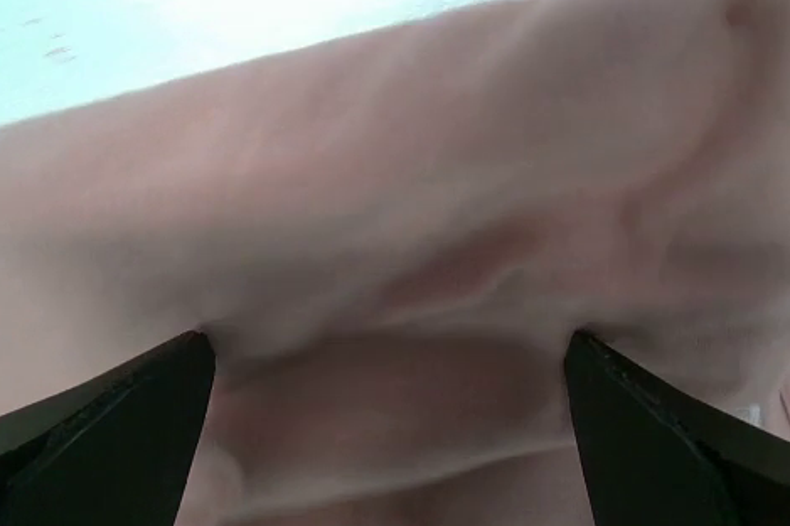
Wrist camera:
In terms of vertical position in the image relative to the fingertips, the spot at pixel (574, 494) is further down.
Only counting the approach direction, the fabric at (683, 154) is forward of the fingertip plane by 2.3 cm.
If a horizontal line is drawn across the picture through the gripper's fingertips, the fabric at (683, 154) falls above it.
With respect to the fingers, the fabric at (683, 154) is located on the right.
